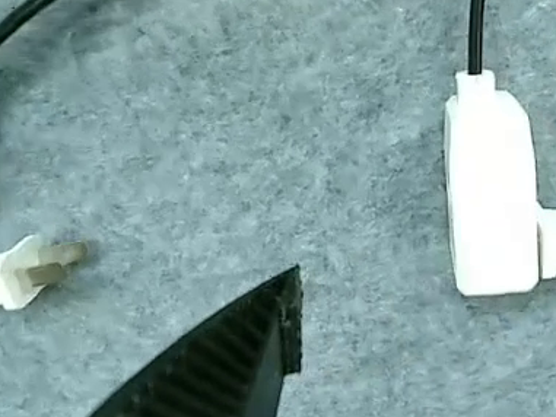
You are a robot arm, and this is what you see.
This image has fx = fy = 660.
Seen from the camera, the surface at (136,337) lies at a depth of 22.0 cm.
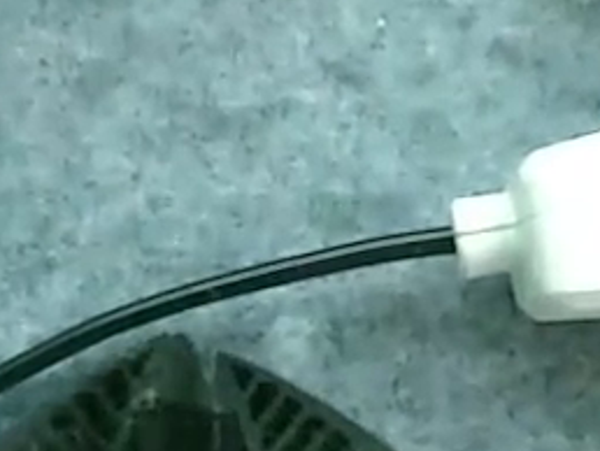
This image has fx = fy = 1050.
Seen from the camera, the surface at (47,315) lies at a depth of 14.1 cm.
